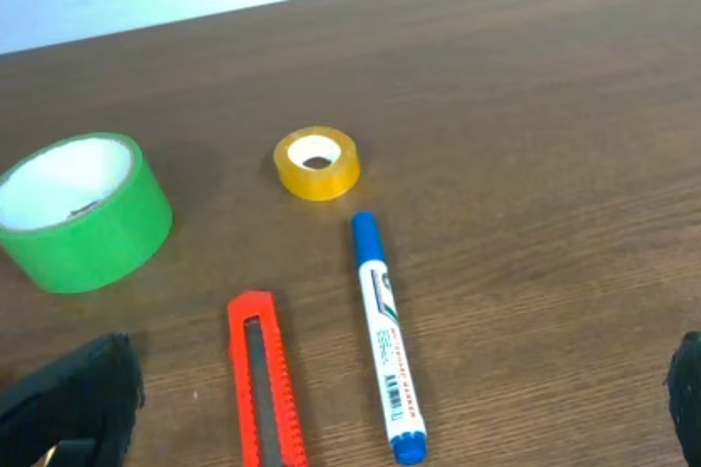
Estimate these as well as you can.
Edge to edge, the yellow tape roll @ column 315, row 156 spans 0.056 metres.
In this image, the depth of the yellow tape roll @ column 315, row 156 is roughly 0.372 metres.
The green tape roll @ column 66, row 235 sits 0.283 metres from the camera.
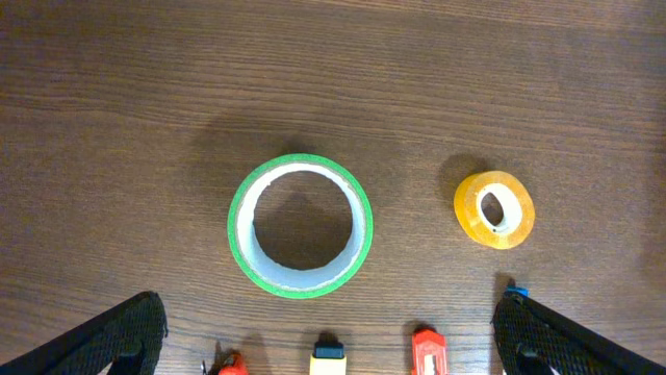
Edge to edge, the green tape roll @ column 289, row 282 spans 0.089 metres.
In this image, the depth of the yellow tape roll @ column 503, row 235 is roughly 0.248 metres.
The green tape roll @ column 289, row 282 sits 0.215 metres from the camera.
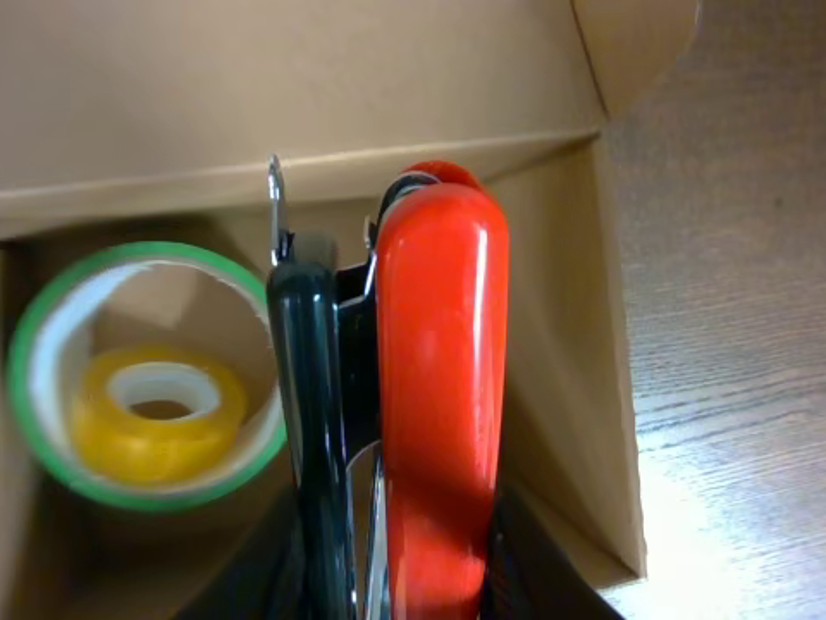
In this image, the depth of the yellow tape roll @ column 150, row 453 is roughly 0.181 metres.
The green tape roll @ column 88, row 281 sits 0.175 metres from the camera.
